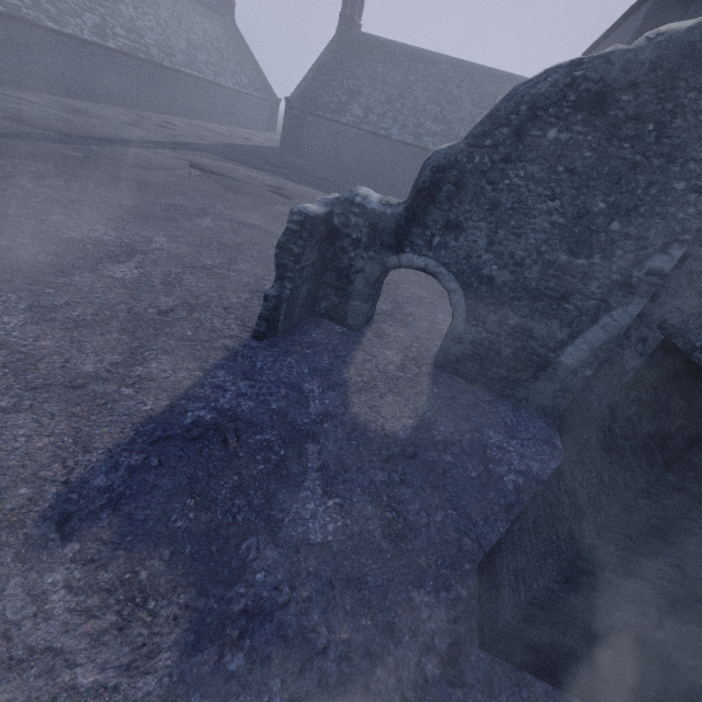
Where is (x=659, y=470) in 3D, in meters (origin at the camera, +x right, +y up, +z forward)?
(1.30, -0.50, 1.47)

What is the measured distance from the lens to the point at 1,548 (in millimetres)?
2145

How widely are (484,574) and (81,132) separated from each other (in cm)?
1778

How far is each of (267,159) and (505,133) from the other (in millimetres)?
19069

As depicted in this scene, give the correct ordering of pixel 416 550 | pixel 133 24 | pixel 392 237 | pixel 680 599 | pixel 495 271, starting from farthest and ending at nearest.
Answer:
pixel 133 24 > pixel 392 237 > pixel 495 271 > pixel 416 550 > pixel 680 599

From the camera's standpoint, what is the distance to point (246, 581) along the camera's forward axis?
2340 mm

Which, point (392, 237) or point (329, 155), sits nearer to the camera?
point (392, 237)

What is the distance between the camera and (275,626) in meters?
2.18

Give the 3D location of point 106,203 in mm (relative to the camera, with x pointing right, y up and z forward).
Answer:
(-5209, 3149, 7492)

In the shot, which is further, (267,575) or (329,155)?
(329,155)

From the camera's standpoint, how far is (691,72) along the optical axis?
3.21 m

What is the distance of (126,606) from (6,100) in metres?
20.9

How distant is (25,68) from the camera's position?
57.7 ft

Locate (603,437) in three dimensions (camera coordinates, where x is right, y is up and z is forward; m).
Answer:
(1.38, -0.47, 1.92)

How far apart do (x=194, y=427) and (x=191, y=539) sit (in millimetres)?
1064

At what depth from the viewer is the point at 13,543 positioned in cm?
218

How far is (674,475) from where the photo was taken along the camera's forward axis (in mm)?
1429

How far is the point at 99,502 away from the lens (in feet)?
8.23

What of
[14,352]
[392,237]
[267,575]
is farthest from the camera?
[392,237]

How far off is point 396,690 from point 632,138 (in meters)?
5.08

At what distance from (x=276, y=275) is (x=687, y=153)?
448 centimetres

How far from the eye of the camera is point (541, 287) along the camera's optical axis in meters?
4.39

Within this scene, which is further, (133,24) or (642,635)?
(133,24)
